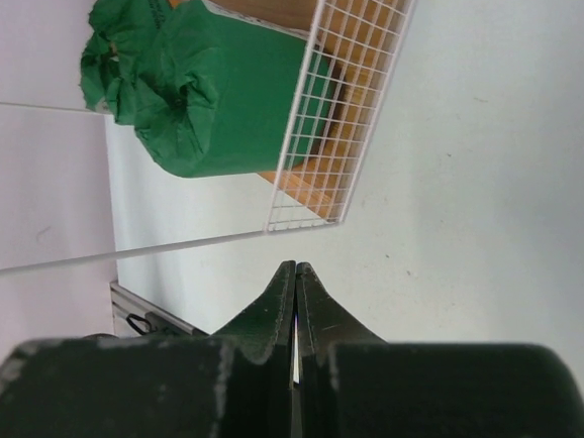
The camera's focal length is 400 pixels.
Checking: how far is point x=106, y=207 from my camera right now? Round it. Around 32in.
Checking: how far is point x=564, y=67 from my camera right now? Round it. Around 8in.
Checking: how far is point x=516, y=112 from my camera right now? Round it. Around 9in.
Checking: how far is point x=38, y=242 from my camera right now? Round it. Around 29in.
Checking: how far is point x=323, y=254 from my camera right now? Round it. Around 14in.
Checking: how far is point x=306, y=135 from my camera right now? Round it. Around 11in.
